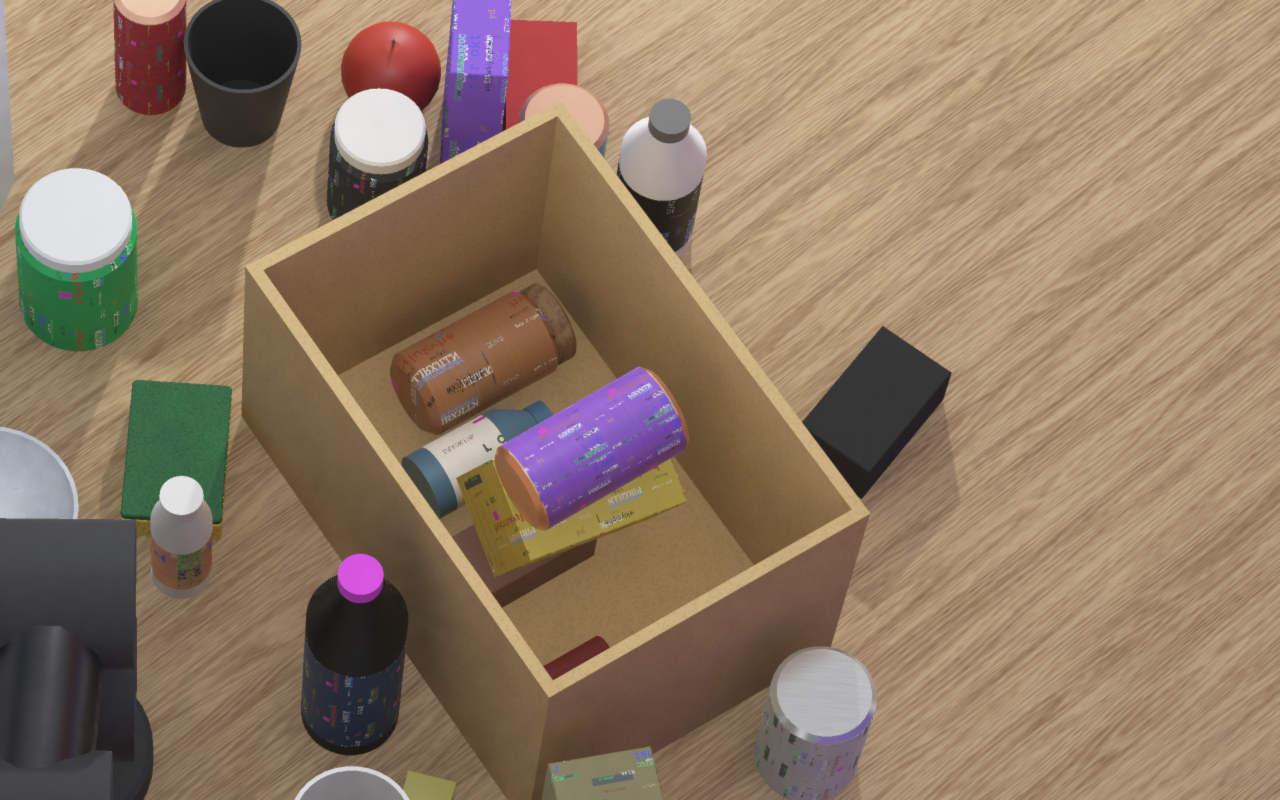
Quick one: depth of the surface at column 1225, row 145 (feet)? 11.5
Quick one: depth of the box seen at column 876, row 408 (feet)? 10.9
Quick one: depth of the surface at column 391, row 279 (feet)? 10.7
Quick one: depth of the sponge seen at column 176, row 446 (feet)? 10.7
